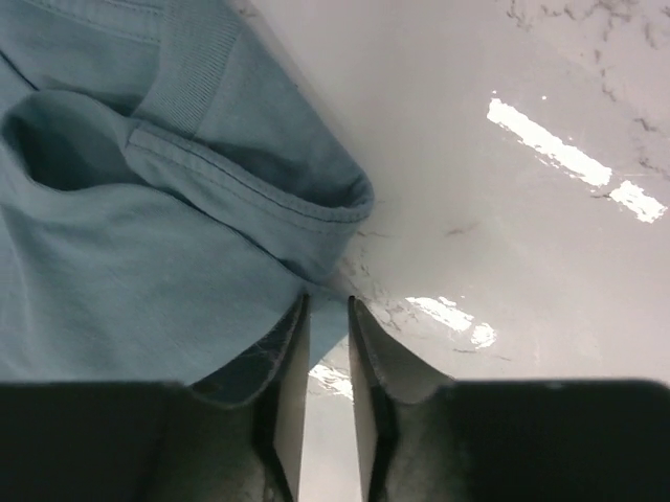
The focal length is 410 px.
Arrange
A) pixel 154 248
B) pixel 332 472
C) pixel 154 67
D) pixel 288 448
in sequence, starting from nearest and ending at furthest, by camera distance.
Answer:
pixel 288 448 → pixel 154 67 → pixel 154 248 → pixel 332 472

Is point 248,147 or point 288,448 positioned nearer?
point 288,448

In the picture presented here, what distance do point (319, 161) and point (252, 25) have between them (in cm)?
4.7

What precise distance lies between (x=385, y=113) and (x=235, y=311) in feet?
0.299

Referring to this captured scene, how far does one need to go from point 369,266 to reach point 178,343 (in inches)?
3.32

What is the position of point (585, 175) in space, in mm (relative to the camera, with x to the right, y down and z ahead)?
(78, -24, 125)

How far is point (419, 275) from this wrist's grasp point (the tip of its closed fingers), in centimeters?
3.6

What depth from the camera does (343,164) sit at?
0.134 meters

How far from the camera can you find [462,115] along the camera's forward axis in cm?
12.6

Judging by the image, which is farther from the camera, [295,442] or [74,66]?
[74,66]

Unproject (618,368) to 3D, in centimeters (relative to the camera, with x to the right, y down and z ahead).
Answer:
(10.5, 4.3, 14.9)

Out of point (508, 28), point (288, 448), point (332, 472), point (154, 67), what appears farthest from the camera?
point (332, 472)

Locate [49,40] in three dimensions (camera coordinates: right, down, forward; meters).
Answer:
(-0.096, -0.072, 0.137)

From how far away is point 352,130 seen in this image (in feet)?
0.441

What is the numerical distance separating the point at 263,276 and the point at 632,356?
0.449 ft

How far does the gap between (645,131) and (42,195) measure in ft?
0.642

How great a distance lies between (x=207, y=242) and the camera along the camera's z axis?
0.501 ft

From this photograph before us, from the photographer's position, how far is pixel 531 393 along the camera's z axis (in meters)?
0.033

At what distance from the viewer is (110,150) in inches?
5.79

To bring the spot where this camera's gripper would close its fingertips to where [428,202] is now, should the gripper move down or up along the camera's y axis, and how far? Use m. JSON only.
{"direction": "up", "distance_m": 0.038}

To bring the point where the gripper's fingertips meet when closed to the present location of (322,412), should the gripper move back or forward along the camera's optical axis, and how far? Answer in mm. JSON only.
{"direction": "forward", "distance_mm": 40}

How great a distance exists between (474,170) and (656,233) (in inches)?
2.37

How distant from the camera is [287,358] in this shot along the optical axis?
0.301 ft

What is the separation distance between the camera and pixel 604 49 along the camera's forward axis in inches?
4.39

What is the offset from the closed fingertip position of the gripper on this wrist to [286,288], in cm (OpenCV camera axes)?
(-1.5, -0.7, 0.3)

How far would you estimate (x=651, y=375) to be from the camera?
0.483 ft

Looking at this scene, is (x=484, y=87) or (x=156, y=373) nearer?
(x=484, y=87)
